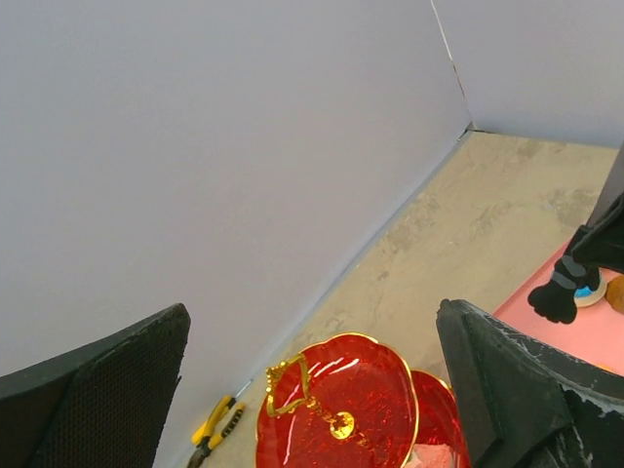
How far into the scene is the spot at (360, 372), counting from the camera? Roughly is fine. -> 38 centimeters
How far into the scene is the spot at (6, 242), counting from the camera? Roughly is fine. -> 55 centimeters
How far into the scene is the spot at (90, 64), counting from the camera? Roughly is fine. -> 55 centimeters
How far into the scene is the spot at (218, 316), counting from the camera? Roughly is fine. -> 74 centimeters
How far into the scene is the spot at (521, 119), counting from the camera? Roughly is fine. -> 84 centimeters
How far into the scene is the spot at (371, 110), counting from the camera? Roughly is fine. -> 80 centimeters
